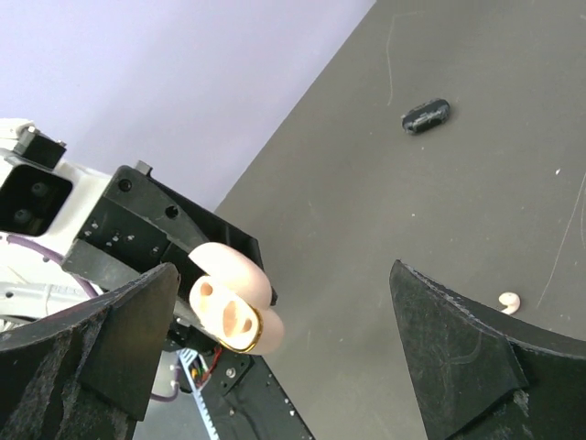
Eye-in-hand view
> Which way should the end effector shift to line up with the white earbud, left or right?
right
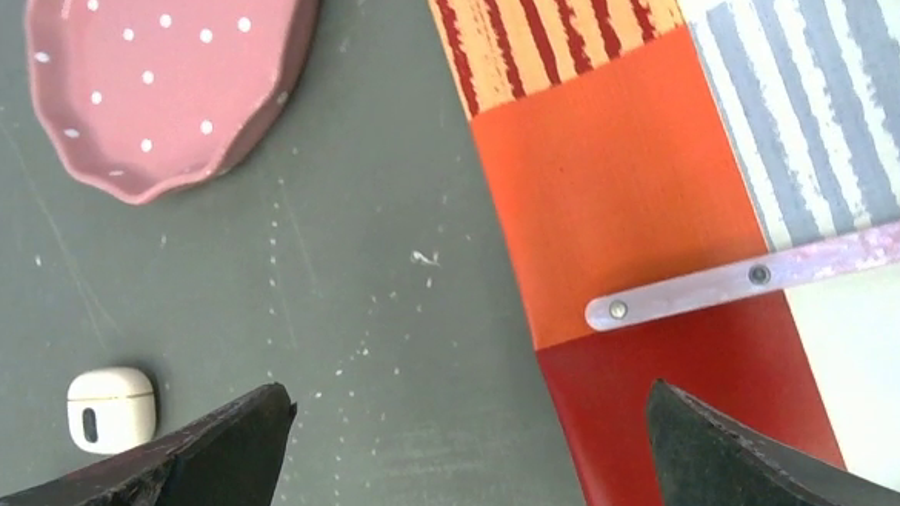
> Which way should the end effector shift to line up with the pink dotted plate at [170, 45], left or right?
left
